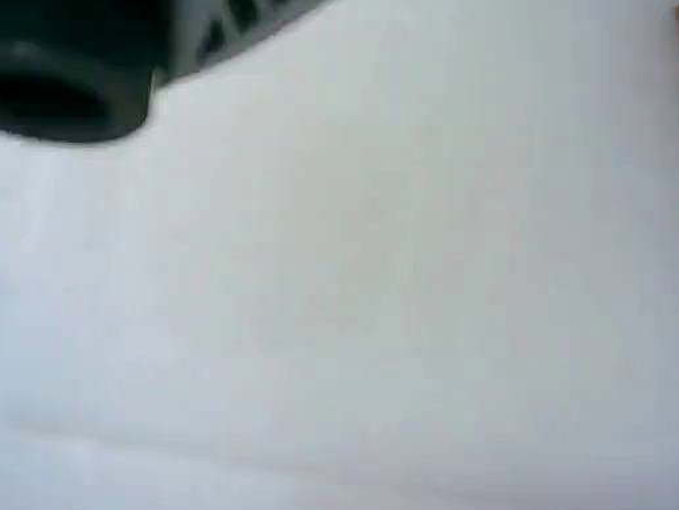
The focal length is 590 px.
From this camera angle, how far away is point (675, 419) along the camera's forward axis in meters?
0.243

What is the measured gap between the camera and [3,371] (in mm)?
236

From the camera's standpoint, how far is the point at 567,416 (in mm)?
241

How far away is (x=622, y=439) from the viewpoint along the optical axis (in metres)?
0.240

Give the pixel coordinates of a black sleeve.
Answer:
(38, 61)
